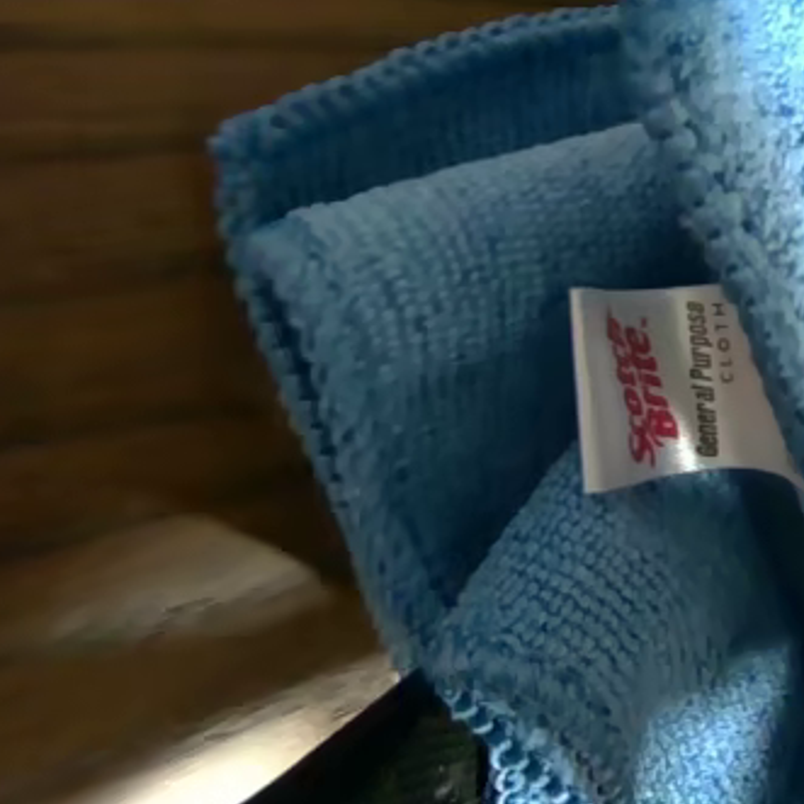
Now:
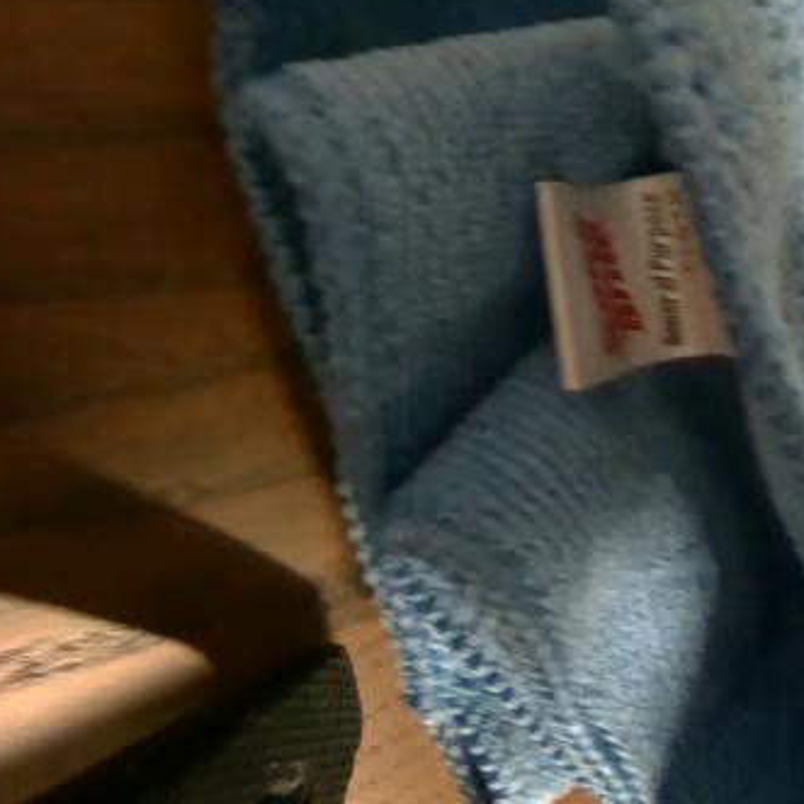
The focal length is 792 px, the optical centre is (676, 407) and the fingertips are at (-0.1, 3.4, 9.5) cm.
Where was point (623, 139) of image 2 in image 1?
[620, 250]
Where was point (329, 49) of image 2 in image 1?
[328, 189]
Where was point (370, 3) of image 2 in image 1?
[367, 140]
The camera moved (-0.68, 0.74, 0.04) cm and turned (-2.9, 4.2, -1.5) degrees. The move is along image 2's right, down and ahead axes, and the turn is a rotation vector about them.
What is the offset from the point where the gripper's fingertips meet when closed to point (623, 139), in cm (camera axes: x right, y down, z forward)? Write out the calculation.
Same point in image 1: (620, 250)
Lens distortion: small
With the camera's turn undone = (620, 250) rotated by (2.9, -4.2, 1.5) degrees = (565, 204)
Disparity in y = 204 - 139 = 65 px
Pixels from centre = 204 - 407 = -203 px
Depth = (focal length * move down - pixels from centre * move ahead) / disparity = (792 * 0.74 - (-203) * 0.04) / 65 = (586.08 - (-8.12)) / 65 = 594.2 / 65 = 9.1 cm
Right of the camera = (x - centre x) * depth / focal length = (623 - 676) * 9.1 / 792 = -0.6 cm
Down from the camera = (y - centre y) * depth / focal length = (139 - 407) * 9.1 / 792 = -3.1 cm
Offset = (right, down, depth) - fingertips = (-0.6, -3.1, 9.1) - (-0.1, 3.4, 9.5) = (-0.5, -6.5, -0.4) cm
Between the fingers? no
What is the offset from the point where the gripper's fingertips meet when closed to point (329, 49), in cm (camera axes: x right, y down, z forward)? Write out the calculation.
Same point in image 1: (328, 189)
Lens distortion: small
With the camera's turn undone = (328, 189) rotated by (2.9, -4.2, 1.5) degrees = (257, 126)
Disparity in y = 126 - 49 = 77 px
Pixels from centre = 126 - 407 = -281 px
Depth = (focal length * move down - pixels from centre * move ahead) / disparity = (792 * 0.74 - (-281) * 0.04) / 77 = (586.08 - (-11.24)) / 77 = 597.32 / 77 = 7.8 cm
Right of the camera = (x - centre x) * depth / focal length = (329 - 676) * 7.8 / 792 = -3.4 cm
Down from the camera = (y - centre y) * depth / focal length = (49 - 407) * 7.8 / 792 = -3.5 cm
Offset = (right, down, depth) - fingertips = (-3.4, -3.5, 7.8) - (-0.1, 3.4, 9.5) = (-3.3, -6.9, -1.7) cm
Between the fingers? no
